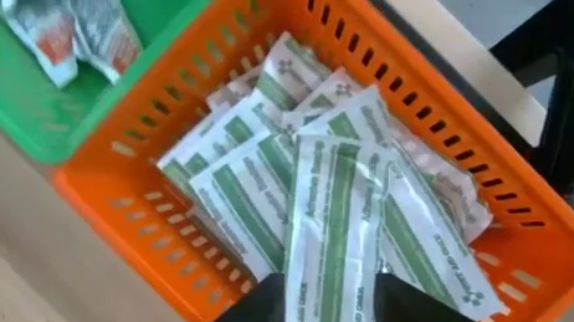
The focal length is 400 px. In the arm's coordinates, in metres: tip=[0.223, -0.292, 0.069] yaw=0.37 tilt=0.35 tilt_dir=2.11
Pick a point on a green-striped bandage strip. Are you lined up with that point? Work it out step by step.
Green-striped bandage strip: pixel (326, 264)
Spot straight below the gripper: (333, 271)
Gap right in the picture: about -0.002 m
Gap up in the picture: about 0.002 m
Picture right, in the arm's axes = (cos(yaw), sin(yaw)) = (cos(0.37), sin(0.37)) = (0.932, 0.362)
Picture up, in the arm's axes = (-sin(yaw), cos(yaw)) = (-0.362, 0.932)
Move = gap right * picture right + gap up * picture up = -0.002 * (0.932, 0.362) + 0.002 * (-0.362, 0.932) = (-0.003, 0.001) m
Goal = tip + move = (0.223, -0.292) + (-0.003, 0.001) = (0.220, -0.291) m
Length of the move = sqrt((-0.003)^2 + 0.001^2) = 0.003 m
Lined up (within 0.02 m)? 0.003 < 0.02, so yes
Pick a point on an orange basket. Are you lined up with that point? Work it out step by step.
Orange basket: pixel (538, 264)
Spot straight below the gripper: (333, 271)
Gap right in the picture: about 0.073 m
Gap up in the picture: about 0.002 m
Picture right, in the arm's axes = (cos(yaw), sin(yaw)) = (cos(0.37), sin(0.37)) = (0.932, 0.362)
Picture up, in the arm's axes = (-sin(yaw), cos(yaw)) = (-0.362, 0.932)
Move = gap right * picture right + gap up * picture up = 0.073 * (0.932, 0.362) + 0.002 * (-0.362, 0.932) = (0.067, 0.028) m
Goal = tip + move = (0.223, -0.292) + (0.067, 0.028) = (0.290, -0.264) m
Length of the move = sqrt(0.067^2 + 0.028^2) = 0.073 m
Lined up (within 0.02 m)? 0.073 >= 0.02, so no
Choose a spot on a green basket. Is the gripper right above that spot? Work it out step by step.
Green basket: pixel (29, 101)
Spot straight below the gripper: (333, 271)
Gap right in the picture: about -0.109 m
Gap up in the picture: about 0.061 m
Picture right, in the arm's axes = (cos(yaw), sin(yaw)) = (cos(0.37), sin(0.37)) = (0.932, 0.362)
Picture up, in the arm's axes = (-sin(yaw), cos(yaw)) = (-0.362, 0.932)
Move = gap right * picture right + gap up * picture up = -0.109 * (0.932, 0.362) + 0.061 * (-0.362, 0.932) = (-0.124, 0.017) m
Goal = tip + move = (0.223, -0.292) + (-0.124, 0.017) = (0.099, -0.275) m
Length of the move = sqrt((-0.124)^2 + 0.017^2) = 0.125 m
Lined up (within 0.02 m)? 0.125 >= 0.02, so no
